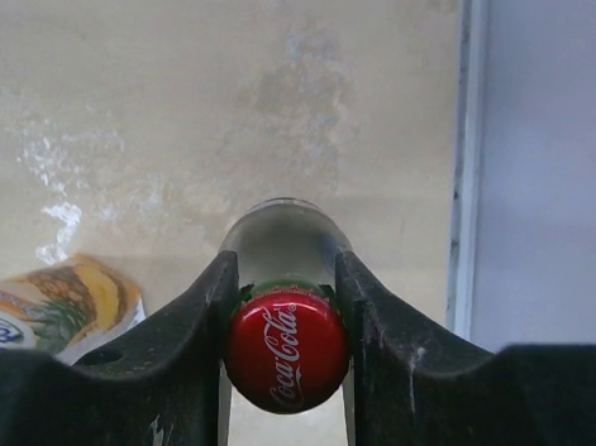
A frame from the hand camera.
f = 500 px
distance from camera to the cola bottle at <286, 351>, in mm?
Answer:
The depth of the cola bottle at <286, 351> is 105 millimetres.
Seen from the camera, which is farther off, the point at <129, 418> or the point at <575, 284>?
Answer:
Of the point at <129, 418> and the point at <575, 284>, the one with the larger depth is the point at <575, 284>.
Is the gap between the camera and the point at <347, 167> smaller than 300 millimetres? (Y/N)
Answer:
N.
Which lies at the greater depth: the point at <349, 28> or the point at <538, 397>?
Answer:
Out of the point at <349, 28> and the point at <538, 397>, the one further from the camera is the point at <349, 28>.
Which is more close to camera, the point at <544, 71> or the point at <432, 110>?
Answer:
Between the point at <544, 71> and the point at <432, 110>, the one that comes first in depth is the point at <544, 71>.
